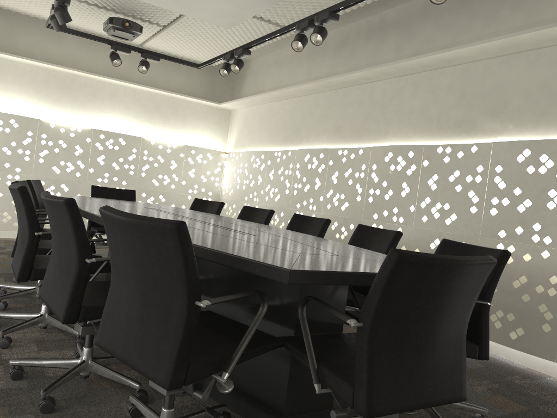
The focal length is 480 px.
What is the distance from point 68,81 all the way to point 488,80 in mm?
4692

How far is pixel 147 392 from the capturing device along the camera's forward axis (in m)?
1.95

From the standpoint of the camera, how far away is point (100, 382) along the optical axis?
6.54 ft

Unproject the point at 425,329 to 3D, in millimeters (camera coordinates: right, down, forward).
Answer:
(402, 329, 1324)

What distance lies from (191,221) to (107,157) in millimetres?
3675

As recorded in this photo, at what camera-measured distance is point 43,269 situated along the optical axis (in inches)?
90.3

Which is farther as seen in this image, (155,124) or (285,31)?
(155,124)

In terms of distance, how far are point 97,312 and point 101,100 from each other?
15.9 ft

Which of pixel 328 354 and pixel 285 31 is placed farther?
pixel 285 31

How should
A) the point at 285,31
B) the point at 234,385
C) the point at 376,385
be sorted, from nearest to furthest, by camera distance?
the point at 376,385 < the point at 234,385 < the point at 285,31

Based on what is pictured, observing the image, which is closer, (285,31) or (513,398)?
(513,398)

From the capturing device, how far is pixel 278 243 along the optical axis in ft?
6.69

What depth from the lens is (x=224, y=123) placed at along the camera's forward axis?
690cm

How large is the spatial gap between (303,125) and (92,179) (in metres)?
2.66

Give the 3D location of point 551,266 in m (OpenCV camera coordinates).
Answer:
(1.62, 0.34, 2.87)

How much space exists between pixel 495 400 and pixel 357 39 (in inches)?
138

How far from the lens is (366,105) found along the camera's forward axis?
4.49 metres

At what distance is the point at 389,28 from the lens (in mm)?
4334

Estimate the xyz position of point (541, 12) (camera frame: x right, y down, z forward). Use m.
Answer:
(1.71, -1.28, 3.14)

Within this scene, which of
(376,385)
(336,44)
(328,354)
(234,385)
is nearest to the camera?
(376,385)

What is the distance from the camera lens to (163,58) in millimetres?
4713

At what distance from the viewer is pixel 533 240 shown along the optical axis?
120 inches

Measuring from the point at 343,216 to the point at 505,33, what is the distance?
197cm
